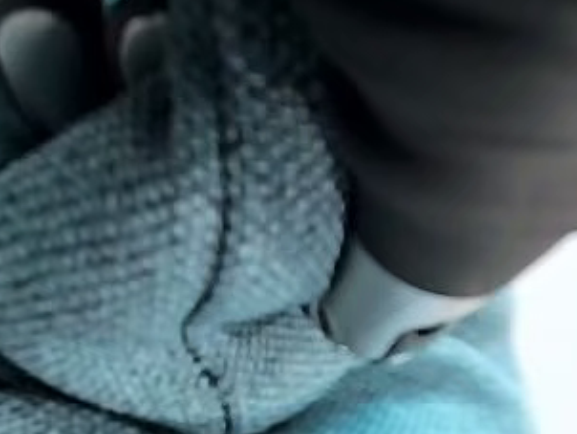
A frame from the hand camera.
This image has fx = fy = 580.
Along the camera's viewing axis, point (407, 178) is 6.9 cm out.
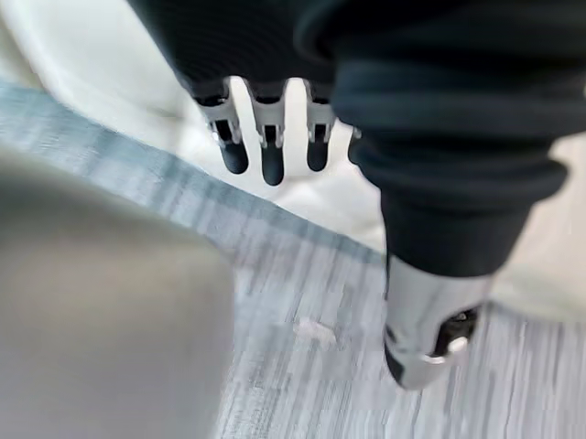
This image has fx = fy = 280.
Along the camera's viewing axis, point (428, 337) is 8.2 cm out.
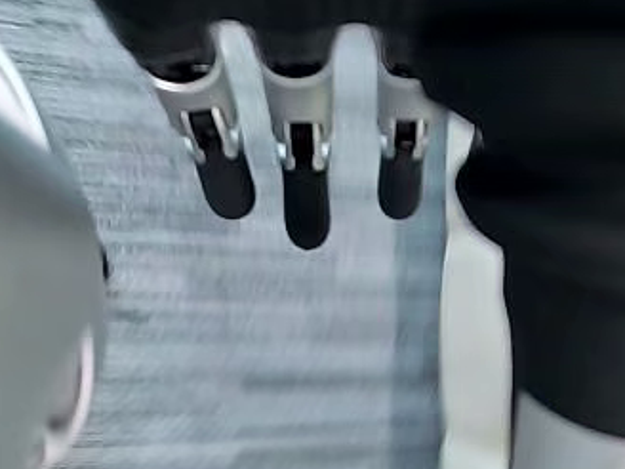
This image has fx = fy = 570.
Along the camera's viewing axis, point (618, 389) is 5.9 cm out.
